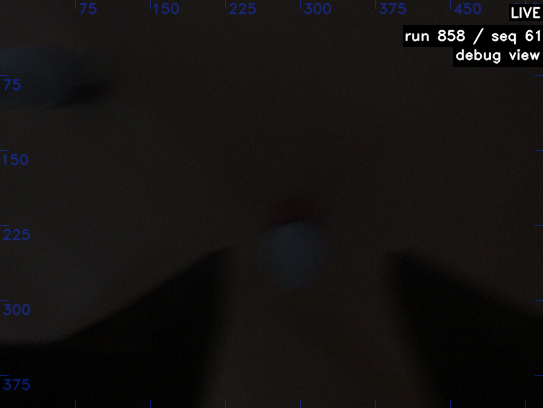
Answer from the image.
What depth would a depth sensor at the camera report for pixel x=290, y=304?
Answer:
170 millimeters
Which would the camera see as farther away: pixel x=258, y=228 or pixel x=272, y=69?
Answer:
Pixel x=258, y=228
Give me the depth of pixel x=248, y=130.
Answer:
145 millimeters
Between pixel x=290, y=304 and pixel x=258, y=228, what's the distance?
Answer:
40 millimeters
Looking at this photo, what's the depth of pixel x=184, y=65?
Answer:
138 millimeters
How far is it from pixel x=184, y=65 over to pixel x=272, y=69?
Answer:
33 millimeters
